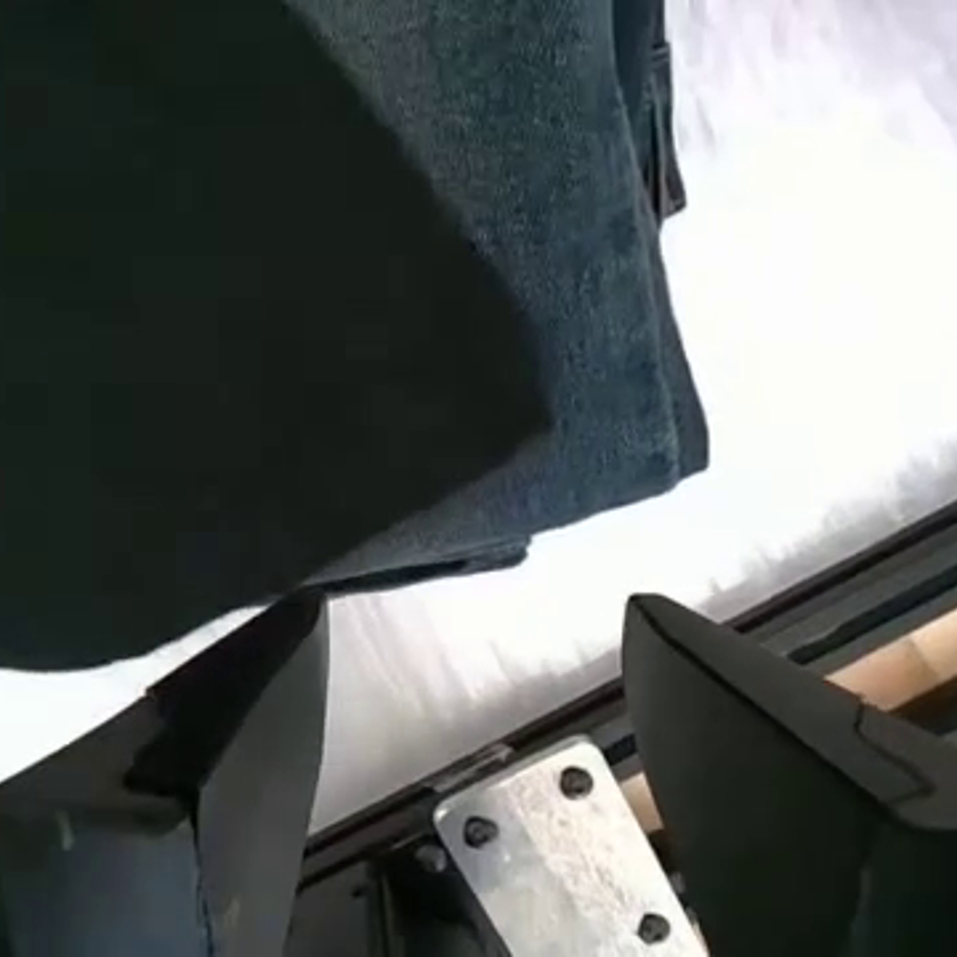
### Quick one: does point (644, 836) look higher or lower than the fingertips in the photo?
Lower

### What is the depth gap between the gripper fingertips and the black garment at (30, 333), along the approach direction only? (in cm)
Approximately 6.0 centimetres

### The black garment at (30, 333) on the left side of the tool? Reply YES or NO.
YES

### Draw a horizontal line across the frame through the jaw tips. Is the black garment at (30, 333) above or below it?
Above

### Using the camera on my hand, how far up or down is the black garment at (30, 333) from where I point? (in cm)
Up by 2.6 centimetres

